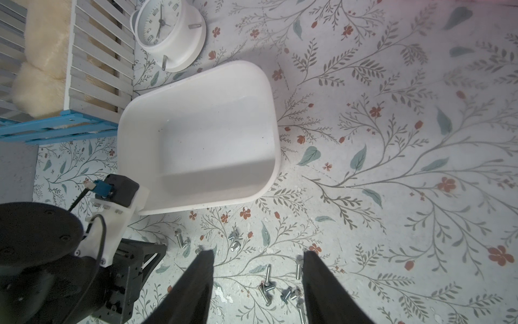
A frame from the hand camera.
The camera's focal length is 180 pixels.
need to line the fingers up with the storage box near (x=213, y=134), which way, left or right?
Easy: left.
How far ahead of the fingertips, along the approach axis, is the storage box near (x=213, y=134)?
Still 0.221 m.
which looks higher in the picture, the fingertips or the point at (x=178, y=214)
The point at (x=178, y=214) is higher in the picture.
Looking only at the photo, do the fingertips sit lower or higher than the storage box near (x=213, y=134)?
In the photo, the fingertips appear lower than the storage box near (x=213, y=134).
